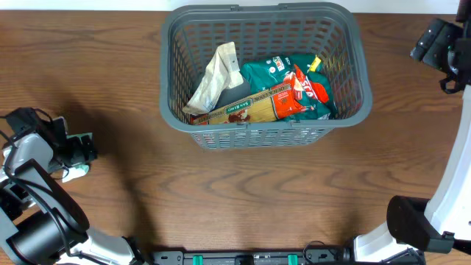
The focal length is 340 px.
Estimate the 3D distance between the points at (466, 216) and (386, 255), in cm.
22.8
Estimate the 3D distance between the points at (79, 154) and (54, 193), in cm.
38.1
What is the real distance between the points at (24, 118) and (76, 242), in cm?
35.0
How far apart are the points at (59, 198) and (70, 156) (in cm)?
36.6
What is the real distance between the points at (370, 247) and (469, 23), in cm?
41.2
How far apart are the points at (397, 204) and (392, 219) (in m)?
0.027
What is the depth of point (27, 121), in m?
0.695
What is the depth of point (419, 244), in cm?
42.5
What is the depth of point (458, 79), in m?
0.503
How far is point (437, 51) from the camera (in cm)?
51.0
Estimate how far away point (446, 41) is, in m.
0.502
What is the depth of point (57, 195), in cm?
46.0
